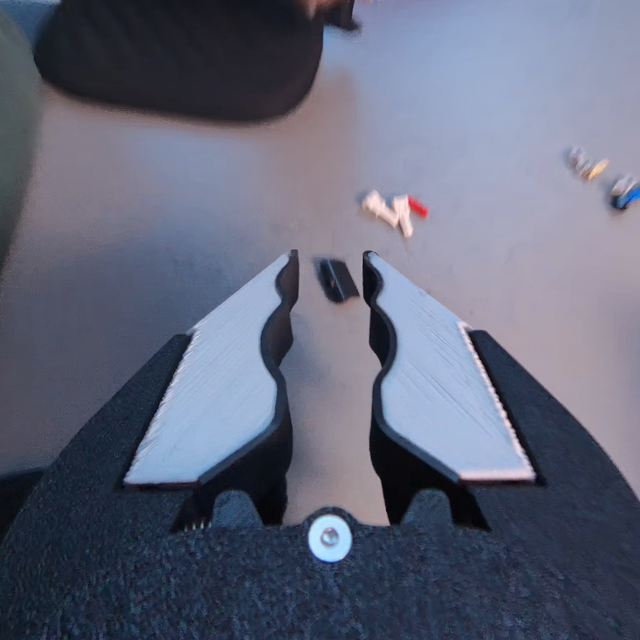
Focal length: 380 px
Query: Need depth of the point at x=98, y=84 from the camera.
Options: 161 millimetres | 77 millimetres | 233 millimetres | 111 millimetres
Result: 233 millimetres
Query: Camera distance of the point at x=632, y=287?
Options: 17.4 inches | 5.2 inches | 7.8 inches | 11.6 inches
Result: 7.8 inches
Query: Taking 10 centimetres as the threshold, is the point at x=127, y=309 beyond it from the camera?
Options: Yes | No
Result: Yes
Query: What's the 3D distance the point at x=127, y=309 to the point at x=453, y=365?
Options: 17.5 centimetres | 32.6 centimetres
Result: 17.5 centimetres
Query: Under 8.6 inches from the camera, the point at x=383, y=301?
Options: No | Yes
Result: Yes
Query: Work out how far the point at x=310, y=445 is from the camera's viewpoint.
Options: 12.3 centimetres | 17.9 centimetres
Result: 17.9 centimetres
